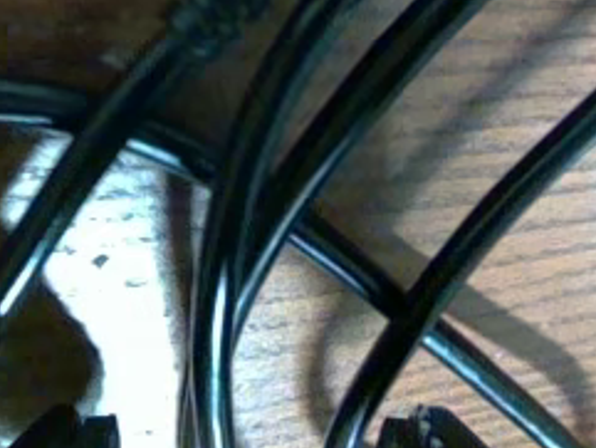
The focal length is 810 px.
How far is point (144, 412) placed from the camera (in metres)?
0.104

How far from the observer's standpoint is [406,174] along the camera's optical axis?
0.099 meters

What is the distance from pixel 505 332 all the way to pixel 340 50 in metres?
0.060

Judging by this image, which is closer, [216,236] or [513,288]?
[216,236]

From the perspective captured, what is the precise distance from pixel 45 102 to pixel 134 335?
34 millimetres

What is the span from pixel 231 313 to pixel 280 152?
0.062ft

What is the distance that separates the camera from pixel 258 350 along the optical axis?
0.106 m

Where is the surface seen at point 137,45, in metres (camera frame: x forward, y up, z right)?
(0.076, 0.017, -0.016)

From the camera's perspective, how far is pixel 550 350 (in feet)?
0.439

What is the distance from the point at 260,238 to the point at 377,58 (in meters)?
0.023

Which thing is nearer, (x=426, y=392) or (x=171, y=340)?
(x=171, y=340)

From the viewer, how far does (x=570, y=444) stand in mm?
126

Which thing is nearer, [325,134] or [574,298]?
[325,134]

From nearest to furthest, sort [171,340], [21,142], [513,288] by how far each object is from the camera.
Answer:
1. [21,142]
2. [171,340]
3. [513,288]

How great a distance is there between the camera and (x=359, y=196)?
9.8cm

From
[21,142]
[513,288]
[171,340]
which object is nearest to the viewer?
[21,142]

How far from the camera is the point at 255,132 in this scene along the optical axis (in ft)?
0.264

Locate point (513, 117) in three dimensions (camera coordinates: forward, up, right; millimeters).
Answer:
(101, 13, 27)

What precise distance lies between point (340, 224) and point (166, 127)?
28 mm

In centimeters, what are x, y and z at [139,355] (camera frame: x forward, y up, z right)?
(9.8, -1.6, -1.9)

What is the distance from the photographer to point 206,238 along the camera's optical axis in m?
0.086

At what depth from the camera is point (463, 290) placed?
0.382 feet

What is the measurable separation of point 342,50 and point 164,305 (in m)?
0.036
